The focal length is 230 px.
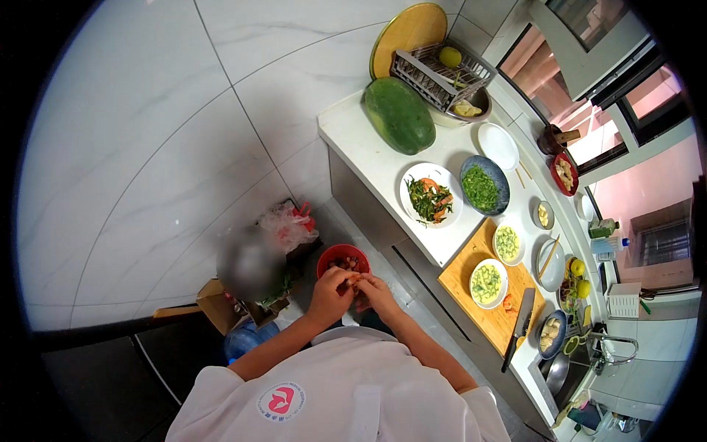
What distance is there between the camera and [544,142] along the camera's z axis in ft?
2.037

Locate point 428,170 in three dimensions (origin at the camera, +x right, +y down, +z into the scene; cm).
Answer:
(20.0, -18.8, 66.0)

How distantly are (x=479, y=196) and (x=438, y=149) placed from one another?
210 mm

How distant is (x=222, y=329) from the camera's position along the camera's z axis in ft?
3.425

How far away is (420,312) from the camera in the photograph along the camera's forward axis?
1.519 m

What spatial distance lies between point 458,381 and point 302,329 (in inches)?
12.37

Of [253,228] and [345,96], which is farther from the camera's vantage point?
[253,228]

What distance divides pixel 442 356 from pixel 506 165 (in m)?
0.712

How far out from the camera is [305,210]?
981 mm

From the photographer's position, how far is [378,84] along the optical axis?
0.591m

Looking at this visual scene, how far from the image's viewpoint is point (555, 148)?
589mm

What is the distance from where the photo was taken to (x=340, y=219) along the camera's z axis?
1574 millimetres

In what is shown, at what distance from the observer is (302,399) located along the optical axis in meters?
0.176

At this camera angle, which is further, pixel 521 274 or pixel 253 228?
pixel 253 228

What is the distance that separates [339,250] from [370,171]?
73.9cm

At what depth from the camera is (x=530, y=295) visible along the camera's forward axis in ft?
2.137

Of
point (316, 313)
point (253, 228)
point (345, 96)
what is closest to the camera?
point (316, 313)

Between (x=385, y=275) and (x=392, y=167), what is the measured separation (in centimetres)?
99.0

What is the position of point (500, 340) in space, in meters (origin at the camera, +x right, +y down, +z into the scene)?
(0.458, 0.366, 0.595)

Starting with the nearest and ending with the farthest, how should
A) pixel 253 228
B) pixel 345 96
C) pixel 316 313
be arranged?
1. pixel 316 313
2. pixel 345 96
3. pixel 253 228

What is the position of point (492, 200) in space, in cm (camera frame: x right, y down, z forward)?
(41.7, -10.2, 64.3)

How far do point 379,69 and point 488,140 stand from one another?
45.7cm
